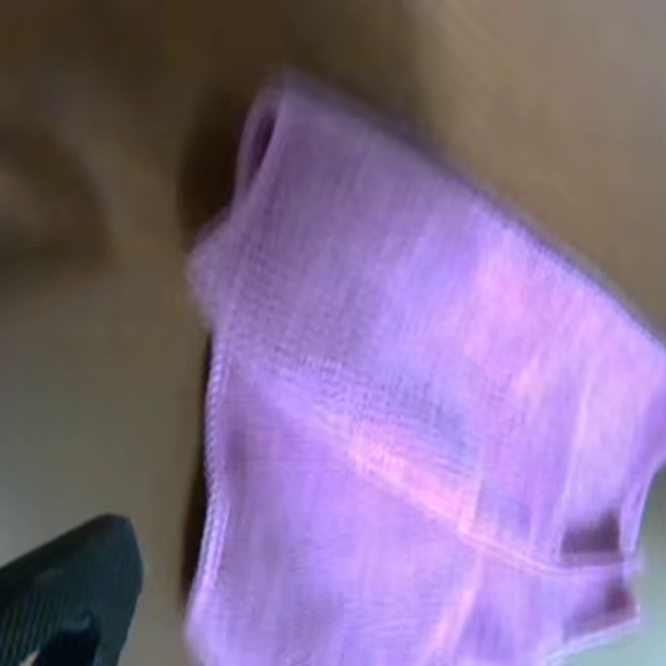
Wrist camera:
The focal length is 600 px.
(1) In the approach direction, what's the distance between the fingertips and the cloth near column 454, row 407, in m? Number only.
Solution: 0.111
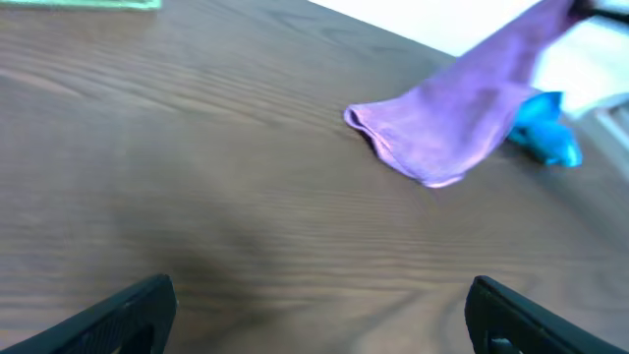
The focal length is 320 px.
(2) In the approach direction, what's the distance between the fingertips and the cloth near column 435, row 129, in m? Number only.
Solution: 0.327
